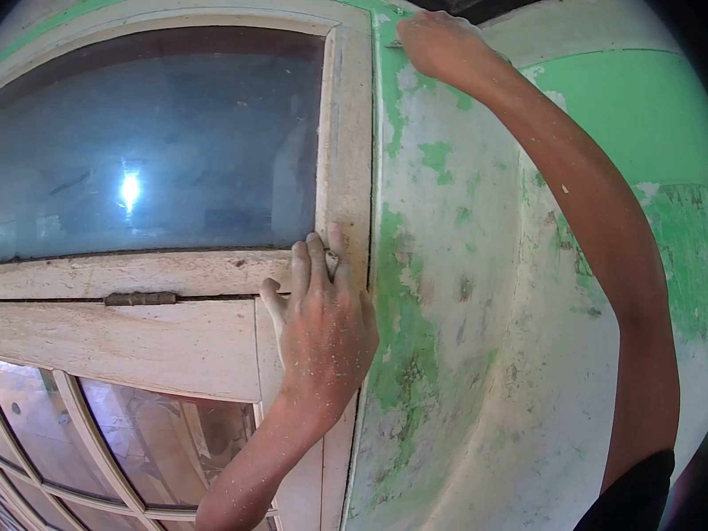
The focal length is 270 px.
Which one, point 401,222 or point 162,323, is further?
point 401,222

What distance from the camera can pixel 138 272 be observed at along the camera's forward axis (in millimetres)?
203

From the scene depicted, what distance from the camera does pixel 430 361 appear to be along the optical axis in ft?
1.255

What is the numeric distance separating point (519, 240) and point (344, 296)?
0.392 metres

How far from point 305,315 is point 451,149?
301mm

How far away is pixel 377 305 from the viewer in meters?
0.327

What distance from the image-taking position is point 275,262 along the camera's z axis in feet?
0.875

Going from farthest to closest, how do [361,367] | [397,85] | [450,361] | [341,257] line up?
[450,361]
[397,85]
[341,257]
[361,367]

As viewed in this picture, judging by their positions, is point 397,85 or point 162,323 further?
point 397,85

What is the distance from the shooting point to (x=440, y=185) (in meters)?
0.345

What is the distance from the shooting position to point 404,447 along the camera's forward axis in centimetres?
40.4

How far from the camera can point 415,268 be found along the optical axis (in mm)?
341

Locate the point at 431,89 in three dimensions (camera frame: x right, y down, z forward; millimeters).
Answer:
(114, -249, 316)

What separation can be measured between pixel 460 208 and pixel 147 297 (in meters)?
0.400

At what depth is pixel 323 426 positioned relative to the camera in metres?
0.185

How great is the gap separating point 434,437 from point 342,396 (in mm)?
374

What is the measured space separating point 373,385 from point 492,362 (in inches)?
11.08

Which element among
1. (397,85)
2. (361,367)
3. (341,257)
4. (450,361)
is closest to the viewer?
(361,367)

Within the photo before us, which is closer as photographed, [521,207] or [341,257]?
[341,257]

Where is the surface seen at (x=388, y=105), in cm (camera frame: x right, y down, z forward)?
(4.7, -19.8, 29.4)

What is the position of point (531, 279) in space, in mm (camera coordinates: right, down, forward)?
(326, 22, 421)

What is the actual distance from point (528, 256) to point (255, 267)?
454 millimetres

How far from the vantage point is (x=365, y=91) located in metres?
0.280
